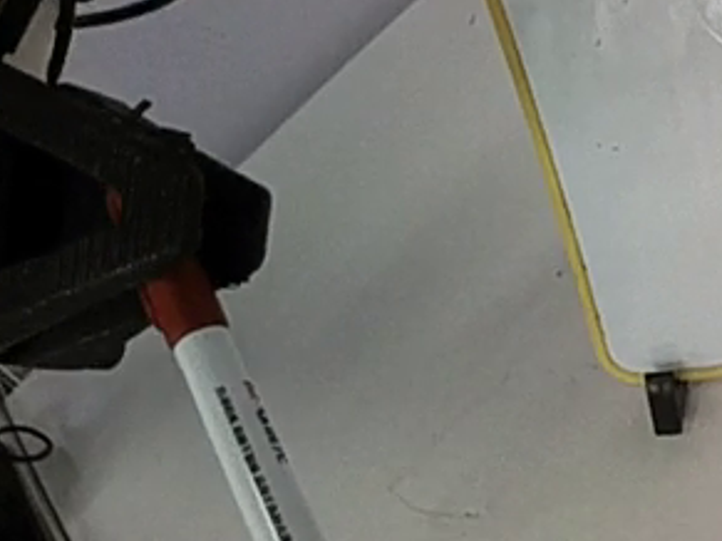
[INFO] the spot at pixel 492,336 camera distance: 48.5 centimetres
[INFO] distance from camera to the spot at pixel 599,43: 31.1 centimetres
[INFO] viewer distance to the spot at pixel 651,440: 39.2 centimetres
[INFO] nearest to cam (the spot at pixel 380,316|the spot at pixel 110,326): The spot at pixel 110,326
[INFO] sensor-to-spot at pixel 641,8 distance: 29.9 centimetres
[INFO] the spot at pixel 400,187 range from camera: 61.0 centimetres
